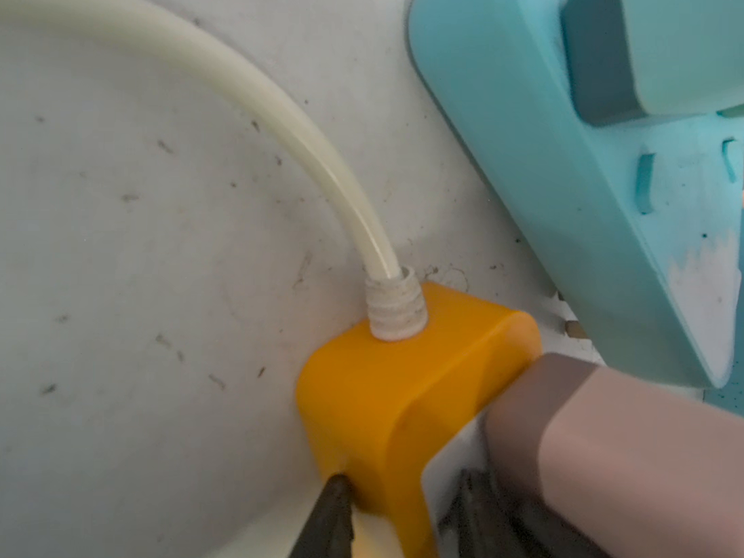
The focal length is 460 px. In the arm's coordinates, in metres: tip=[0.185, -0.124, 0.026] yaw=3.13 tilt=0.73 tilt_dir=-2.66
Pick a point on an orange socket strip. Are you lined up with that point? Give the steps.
Orange socket strip: pixel (380, 404)
Where the gripper would land if it went straight down: (407, 505)
Error right in the image: about -0.007 m
Error up in the image: about 0.024 m
Image right, in the arm's axes = (cos(yaw), sin(yaw)) = (cos(3.13), sin(3.13)) = (-1.000, 0.012)
Image up, in the arm's axes = (-sin(yaw), cos(yaw)) = (-0.012, -1.000)
Move = error right * image right + error up * image up = -0.007 * (-1.000, 0.012) + 0.024 * (-0.012, -1.000) = (0.007, -0.024) m
Target = tip + move = (0.185, -0.124) + (0.007, -0.024) = (0.192, -0.148) m
Distance to move = sqrt(0.007^2 + (-0.024)^2) = 0.025 m
Lined up (within 0.02 m)? 0.025 >= 0.02, so no
